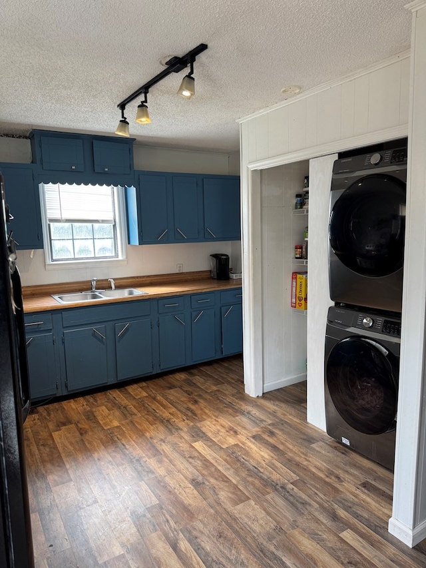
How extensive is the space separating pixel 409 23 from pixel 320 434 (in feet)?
8.37

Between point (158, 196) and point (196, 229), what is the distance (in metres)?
0.58

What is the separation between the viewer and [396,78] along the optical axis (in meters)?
2.07

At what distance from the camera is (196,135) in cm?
386

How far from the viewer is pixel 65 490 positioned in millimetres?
2287

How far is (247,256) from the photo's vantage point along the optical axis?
338cm

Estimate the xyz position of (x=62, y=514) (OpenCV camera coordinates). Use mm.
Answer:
(-826, 1262, 2090)

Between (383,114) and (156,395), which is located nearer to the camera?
(383,114)

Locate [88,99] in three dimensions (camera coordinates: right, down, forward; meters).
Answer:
(-0.88, -1.30, 2.70)

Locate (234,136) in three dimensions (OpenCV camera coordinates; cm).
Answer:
(22, -153, 396)

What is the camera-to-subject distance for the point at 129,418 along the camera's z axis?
3.14 meters

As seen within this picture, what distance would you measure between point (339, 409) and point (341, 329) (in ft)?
1.85

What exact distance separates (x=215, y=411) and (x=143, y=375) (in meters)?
0.98

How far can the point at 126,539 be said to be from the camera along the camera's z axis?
190 centimetres

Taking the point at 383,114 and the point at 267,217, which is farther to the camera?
the point at 267,217

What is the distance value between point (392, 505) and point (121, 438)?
6.01 ft

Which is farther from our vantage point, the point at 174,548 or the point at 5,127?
the point at 5,127

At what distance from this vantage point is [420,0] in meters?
1.57

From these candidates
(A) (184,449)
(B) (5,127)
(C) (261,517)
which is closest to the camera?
(C) (261,517)

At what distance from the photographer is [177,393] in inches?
142

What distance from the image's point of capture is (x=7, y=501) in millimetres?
1071

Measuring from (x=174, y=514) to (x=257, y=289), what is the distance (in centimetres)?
189

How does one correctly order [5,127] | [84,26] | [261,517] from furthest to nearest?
1. [5,127]
2. [261,517]
3. [84,26]
